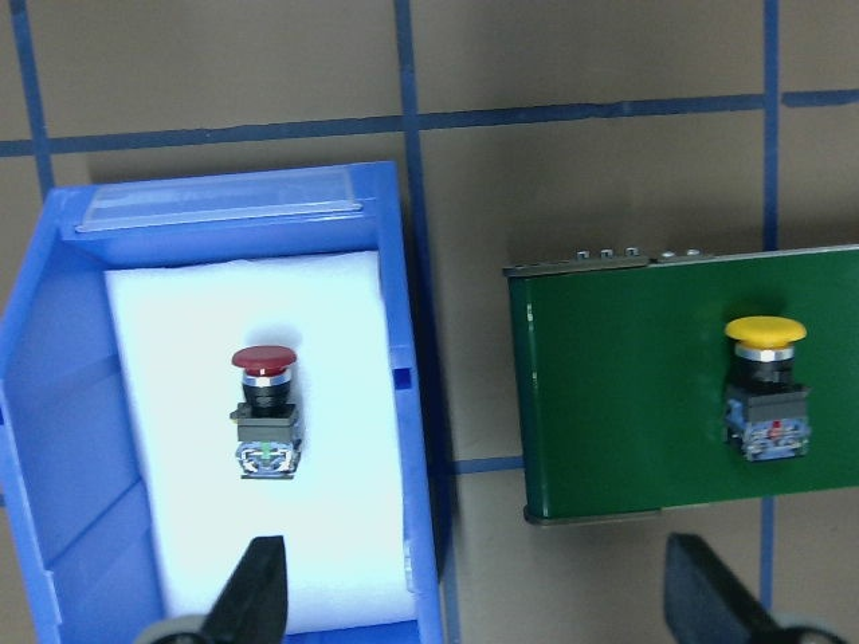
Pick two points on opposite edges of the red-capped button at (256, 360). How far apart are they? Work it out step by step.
Actual size ≈ 3.6 cm
Endpoints: (232, 360), (295, 360)
Size in the image = 295 - 232 = 63 px
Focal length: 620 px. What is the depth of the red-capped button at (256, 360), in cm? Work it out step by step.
Depth = focal length × actual size / size in the image = 620 × 3.6 / 63 = 35.4 cm
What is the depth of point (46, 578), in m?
0.301
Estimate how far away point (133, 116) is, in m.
0.398
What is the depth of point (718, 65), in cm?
40.8
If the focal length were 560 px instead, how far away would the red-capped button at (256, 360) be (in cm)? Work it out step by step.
Depth = focal length × actual size / size in the image = 560 × 3.6 / 63 = 32.0 cm
